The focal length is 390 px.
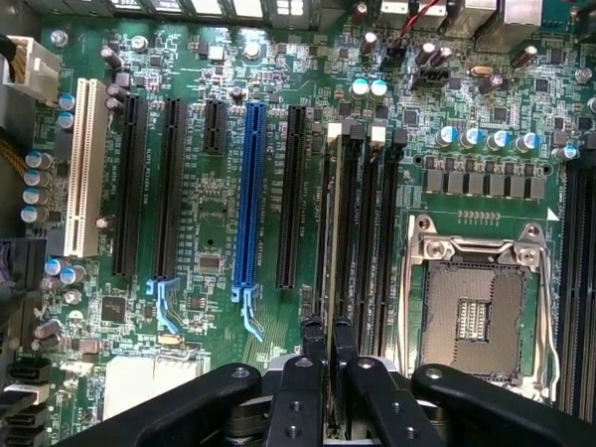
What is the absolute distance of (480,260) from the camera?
0.649ft

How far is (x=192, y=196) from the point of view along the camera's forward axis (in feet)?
0.654

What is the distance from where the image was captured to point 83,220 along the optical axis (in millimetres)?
183

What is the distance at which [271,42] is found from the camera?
0.657 ft

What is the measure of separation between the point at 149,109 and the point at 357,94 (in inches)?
4.16

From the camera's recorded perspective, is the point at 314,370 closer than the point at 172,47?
Yes

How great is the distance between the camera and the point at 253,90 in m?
0.200

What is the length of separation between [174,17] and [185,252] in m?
0.120

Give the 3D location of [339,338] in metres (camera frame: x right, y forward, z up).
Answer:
(0.015, 0.139, -0.041)

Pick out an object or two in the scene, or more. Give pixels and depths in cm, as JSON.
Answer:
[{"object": "ram", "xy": [326, 229], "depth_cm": 19.8}, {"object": "open processor socket", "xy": [472, 314], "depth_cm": 19.7}]

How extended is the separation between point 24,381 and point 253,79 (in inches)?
7.59

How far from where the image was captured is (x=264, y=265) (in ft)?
0.652

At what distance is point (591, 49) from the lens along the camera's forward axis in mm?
202

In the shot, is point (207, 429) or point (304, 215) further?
point (304, 215)

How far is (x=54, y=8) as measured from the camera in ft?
0.639

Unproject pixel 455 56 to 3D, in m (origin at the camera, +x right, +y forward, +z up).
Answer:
(0.081, 0.201, 0.086)

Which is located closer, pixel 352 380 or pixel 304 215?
pixel 352 380

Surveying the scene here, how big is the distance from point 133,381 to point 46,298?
6.3 centimetres
